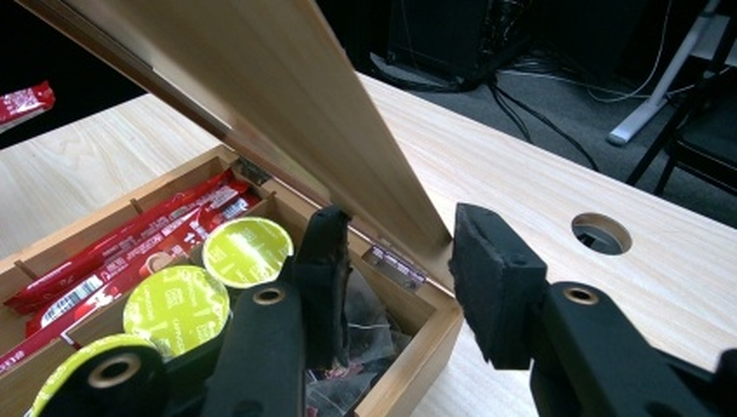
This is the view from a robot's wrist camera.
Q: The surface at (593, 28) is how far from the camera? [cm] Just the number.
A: 150.5
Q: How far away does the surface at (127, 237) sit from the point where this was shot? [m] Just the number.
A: 0.246
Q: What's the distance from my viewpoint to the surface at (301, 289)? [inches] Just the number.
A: 2.8
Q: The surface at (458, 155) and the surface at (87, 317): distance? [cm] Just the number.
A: 35.1
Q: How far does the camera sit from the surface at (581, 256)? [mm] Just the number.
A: 320
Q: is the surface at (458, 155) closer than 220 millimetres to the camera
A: nope
